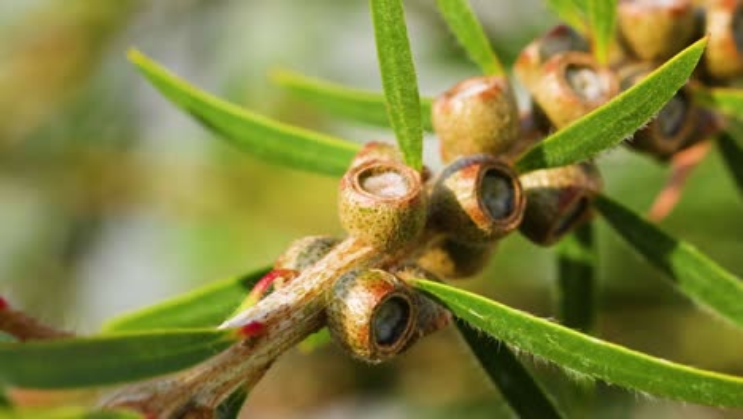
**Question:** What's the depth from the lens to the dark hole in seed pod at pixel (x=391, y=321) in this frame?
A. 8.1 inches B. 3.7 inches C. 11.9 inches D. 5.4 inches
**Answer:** B. 3.7 inches

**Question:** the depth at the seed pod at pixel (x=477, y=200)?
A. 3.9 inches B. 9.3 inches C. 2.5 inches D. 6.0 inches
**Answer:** A. 3.9 inches

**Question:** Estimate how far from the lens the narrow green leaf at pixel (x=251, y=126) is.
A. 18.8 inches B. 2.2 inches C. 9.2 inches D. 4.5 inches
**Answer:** D. 4.5 inches

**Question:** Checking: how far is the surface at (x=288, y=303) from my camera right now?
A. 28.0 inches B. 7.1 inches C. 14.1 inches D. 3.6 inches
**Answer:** D. 3.6 inches

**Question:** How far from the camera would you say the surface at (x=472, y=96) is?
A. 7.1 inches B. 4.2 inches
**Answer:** B. 4.2 inches

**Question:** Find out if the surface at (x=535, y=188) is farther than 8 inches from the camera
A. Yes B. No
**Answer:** B. No

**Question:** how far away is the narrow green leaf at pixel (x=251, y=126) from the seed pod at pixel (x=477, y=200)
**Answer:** 0.9 inches

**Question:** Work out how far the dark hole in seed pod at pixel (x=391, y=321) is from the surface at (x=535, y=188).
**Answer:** 0.7 inches

